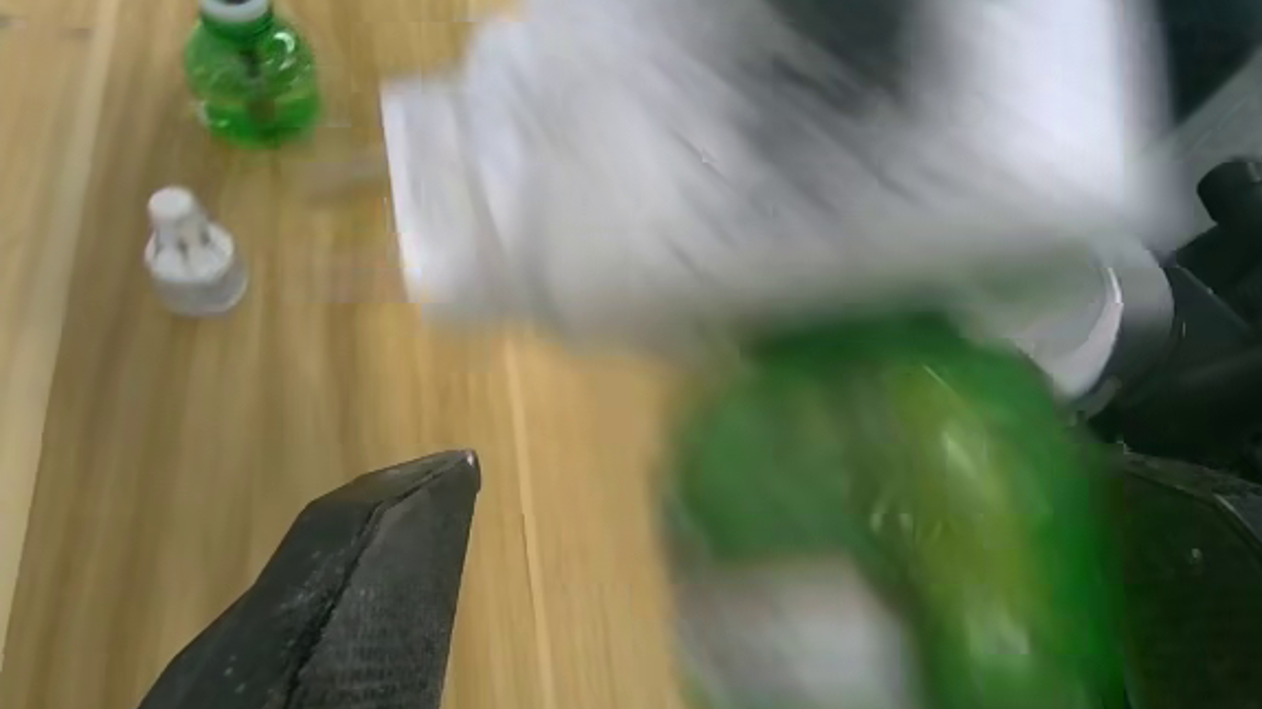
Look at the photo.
The distance between the lens and the small white cap is 0.274 meters.
The distance between the lens and the bottle is 0.082 meters.
The actual distance between the small white cap and the bottle is close to 0.271 meters.
The maximum extent of the small white cap is roughly 0.046 meters.
The breadth of the small white cap is about 0.027 meters.
